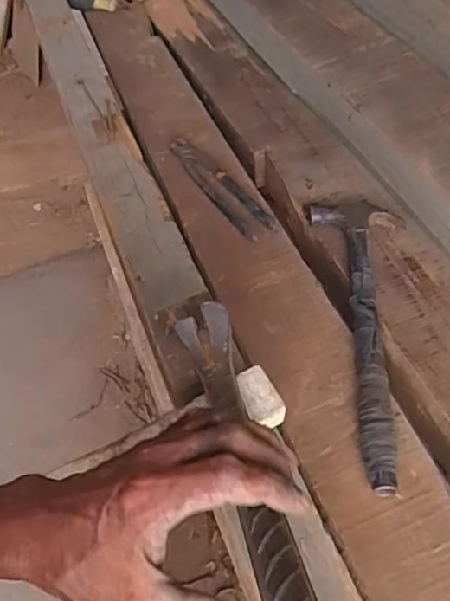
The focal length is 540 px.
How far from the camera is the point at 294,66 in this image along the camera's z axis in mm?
775

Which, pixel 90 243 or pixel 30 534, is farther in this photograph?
pixel 90 243

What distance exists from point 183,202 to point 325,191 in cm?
18.7

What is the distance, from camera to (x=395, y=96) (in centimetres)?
68.5

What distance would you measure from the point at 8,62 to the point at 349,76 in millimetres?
1664

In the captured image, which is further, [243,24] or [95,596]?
[243,24]

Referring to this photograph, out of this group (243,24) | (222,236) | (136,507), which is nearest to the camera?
(136,507)

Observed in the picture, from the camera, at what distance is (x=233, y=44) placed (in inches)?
35.78

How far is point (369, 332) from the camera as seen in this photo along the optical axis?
0.53 m

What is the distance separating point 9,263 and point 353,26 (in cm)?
125.1

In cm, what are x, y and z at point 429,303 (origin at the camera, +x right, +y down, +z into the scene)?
(22.2, 0.3, 57.8)

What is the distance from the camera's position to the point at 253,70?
847 millimetres

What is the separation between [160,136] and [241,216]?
0.733 ft

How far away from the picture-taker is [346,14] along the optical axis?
2.575ft

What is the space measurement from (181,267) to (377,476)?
28.5cm

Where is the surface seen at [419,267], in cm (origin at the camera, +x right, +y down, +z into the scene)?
(22.2, -3.8, 60.7)

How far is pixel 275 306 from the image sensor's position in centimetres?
59.2

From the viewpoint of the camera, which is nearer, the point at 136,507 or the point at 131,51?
the point at 136,507

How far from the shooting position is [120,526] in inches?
11.32

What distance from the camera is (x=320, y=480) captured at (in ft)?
1.60

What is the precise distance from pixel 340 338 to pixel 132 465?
0.31m

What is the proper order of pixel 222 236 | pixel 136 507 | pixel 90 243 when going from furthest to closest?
pixel 90 243, pixel 222 236, pixel 136 507

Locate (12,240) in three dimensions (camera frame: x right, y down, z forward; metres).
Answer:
(-0.660, -0.189, 1.676)
